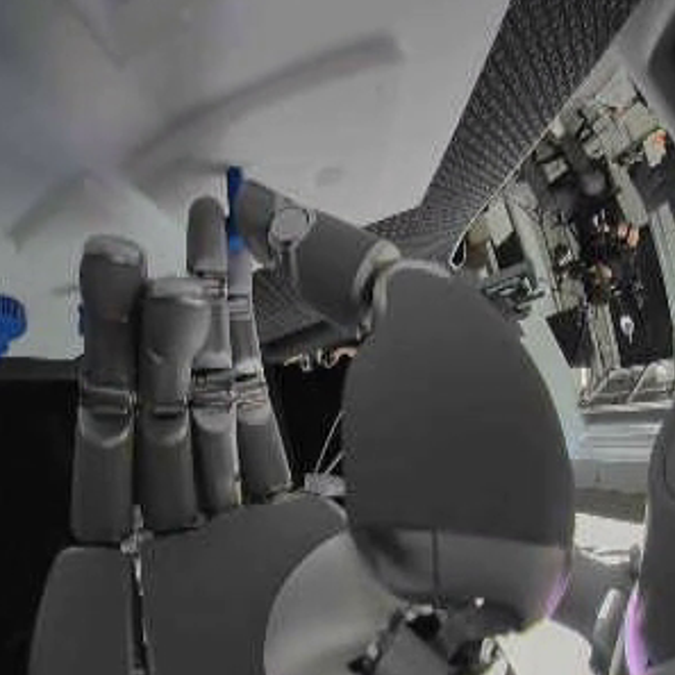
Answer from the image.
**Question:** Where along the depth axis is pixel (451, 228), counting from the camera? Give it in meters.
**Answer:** Around 0.361 meters.

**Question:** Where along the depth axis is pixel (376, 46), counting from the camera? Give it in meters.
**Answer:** Around 0.089 meters.

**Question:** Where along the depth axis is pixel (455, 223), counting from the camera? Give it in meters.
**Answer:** Around 0.354 meters.

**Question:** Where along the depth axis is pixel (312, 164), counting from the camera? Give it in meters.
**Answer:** Around 0.137 meters.

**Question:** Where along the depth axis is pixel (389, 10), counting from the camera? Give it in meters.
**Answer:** Around 0.077 meters.

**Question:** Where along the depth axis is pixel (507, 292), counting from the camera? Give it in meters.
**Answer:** Around 1.316 meters.

